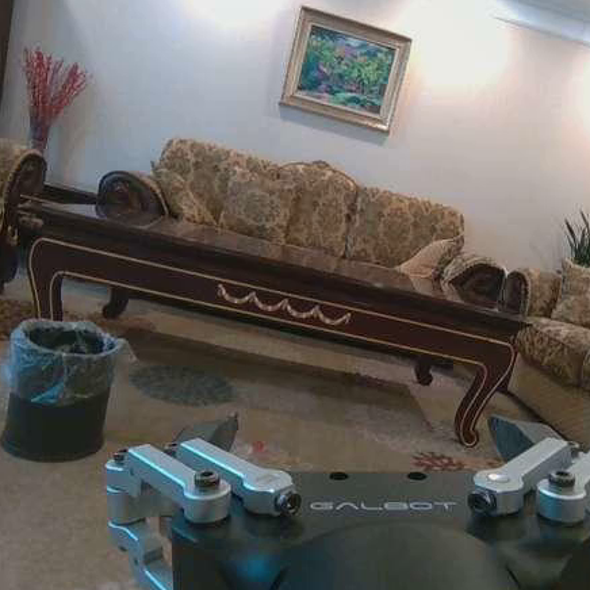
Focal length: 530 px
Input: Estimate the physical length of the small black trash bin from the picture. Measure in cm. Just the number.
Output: 34.7
